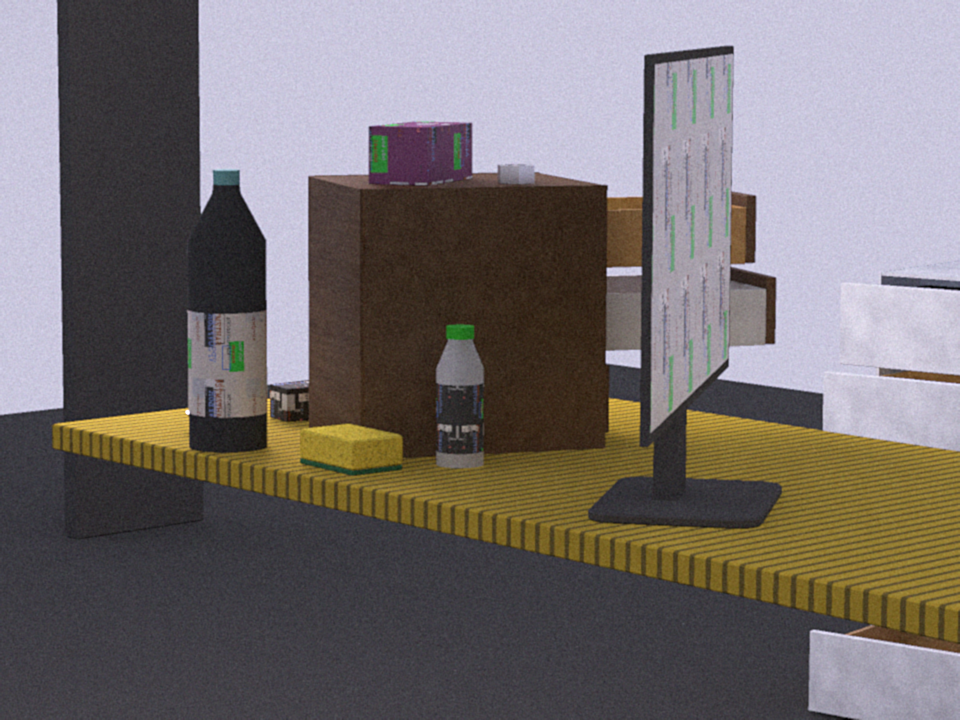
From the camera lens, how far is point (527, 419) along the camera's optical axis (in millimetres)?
3079

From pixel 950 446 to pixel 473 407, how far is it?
1750mm

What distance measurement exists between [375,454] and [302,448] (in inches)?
3.92

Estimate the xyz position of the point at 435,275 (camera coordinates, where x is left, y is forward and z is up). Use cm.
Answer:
(4.9, 302.6, 9.2)

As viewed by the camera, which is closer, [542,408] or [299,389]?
[542,408]

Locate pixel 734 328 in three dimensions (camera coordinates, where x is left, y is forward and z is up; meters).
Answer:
(-0.291, 3.164, 0.036)

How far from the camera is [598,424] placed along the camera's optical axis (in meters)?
3.105

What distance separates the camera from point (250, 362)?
3068 mm

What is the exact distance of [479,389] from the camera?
117.19 inches

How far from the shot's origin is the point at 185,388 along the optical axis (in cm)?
639.0

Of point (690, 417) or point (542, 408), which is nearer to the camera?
point (542, 408)

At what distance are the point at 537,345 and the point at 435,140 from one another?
25.4cm

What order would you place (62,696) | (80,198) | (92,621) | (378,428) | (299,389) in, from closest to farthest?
1. (378,428)
2. (299,389)
3. (62,696)
4. (92,621)
5. (80,198)

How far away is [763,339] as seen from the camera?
10.422 ft

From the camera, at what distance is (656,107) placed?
8.038 ft

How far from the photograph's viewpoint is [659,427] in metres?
2.530

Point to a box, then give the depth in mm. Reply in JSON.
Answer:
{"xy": [419, 153], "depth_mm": 3053}

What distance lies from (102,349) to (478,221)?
3303 millimetres
